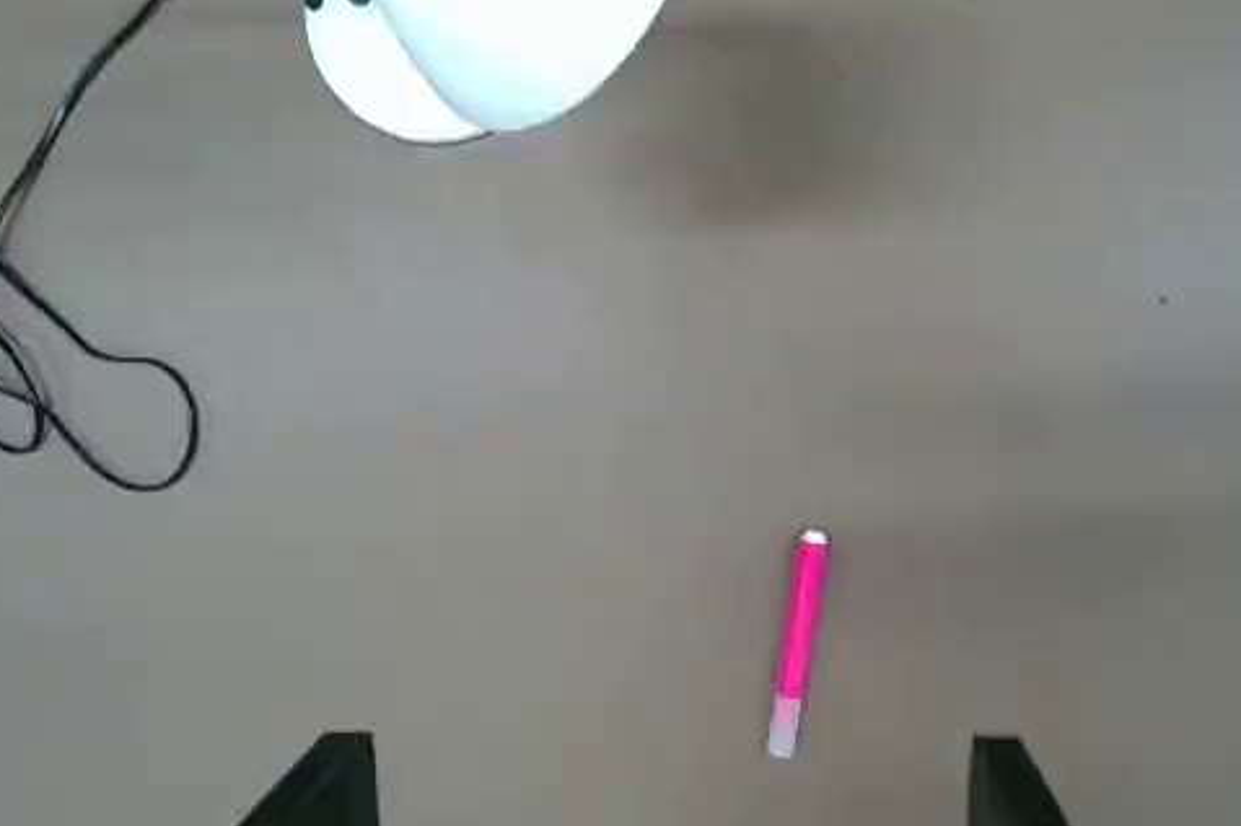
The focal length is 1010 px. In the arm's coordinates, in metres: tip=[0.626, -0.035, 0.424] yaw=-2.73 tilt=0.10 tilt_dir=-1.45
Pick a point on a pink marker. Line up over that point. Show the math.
Pink marker: pixel (799, 640)
Where the gripper would land: (710, 490)
Gap right in the image: about 0.051 m
Gap up in the image: about -0.086 m
Image right, in the arm's axes = (cos(yaw), sin(yaw)) = (cos(-2.73), sin(-2.73)) = (-0.916, -0.400)
Image up, in the arm's axes = (-sin(yaw), cos(yaw)) = (0.400, -0.916)
Move = gap right * image right + gap up * image up = 0.051 * (-0.916, -0.400) + (-0.086) * (0.400, -0.916) = (-0.081, 0.058) m
Goal = tip + move = (0.626, -0.035) + (-0.081, 0.058) = (0.545, 0.023) m
Distance to move = sqrt((-0.081)^2 + 0.058^2) = 0.100 m
Lined up before moving (within 0.02 m)? 0.100 >= 0.02, so no
